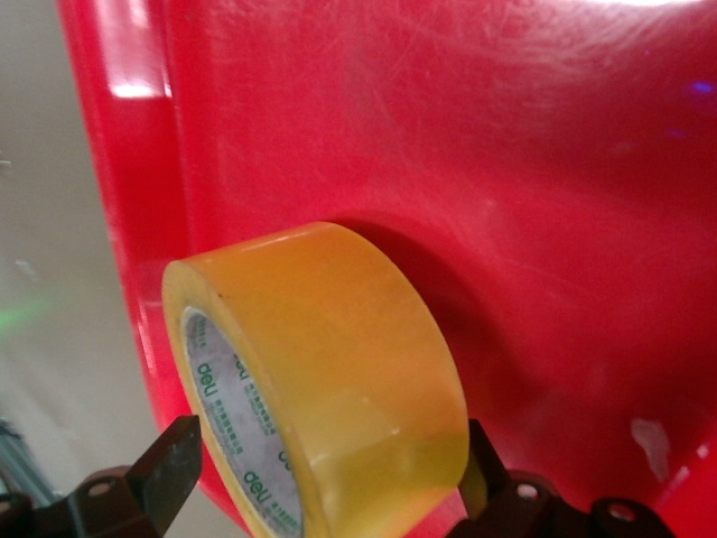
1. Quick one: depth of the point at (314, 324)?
The camera sees the point at (314, 324) at a depth of 106 mm.
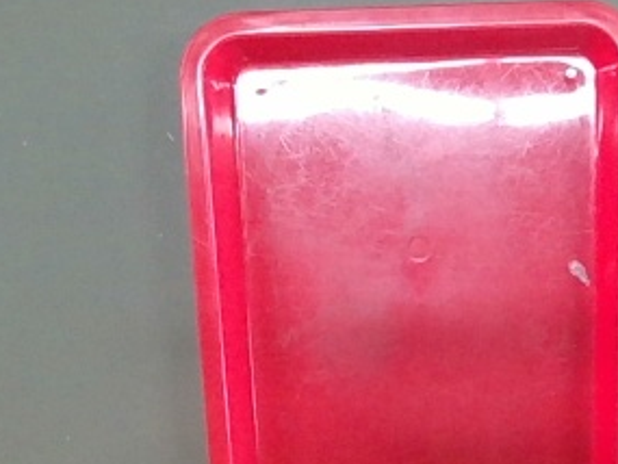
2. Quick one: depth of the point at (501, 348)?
The camera sees the point at (501, 348) at a depth of 509 mm.
